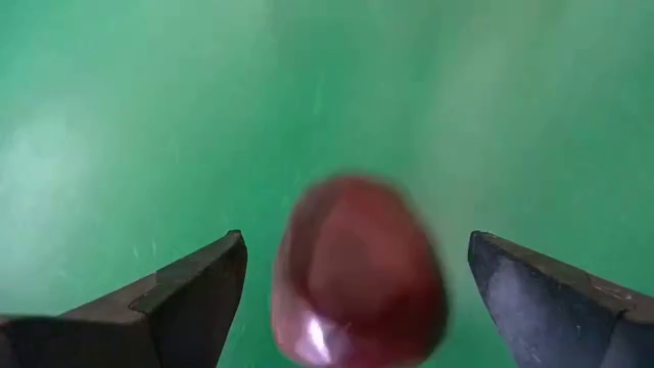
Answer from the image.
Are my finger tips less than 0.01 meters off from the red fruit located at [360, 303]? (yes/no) no
